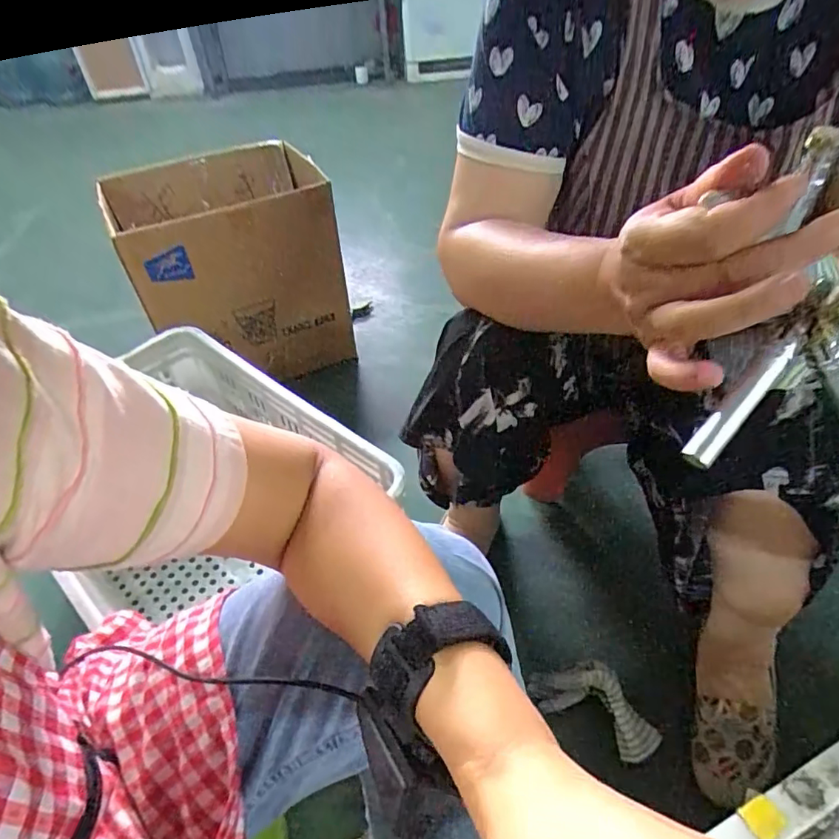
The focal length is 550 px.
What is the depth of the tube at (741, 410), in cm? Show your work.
Edges: (793, 337), (691, 464)
True size ≈ 7.8 cm
Apparent size = √((793 − 691)² + (464 − 337)²) = 163 px
Depth = focal length × true size / apparent size = 550 × 7.8 / 163 = 26.3 cm
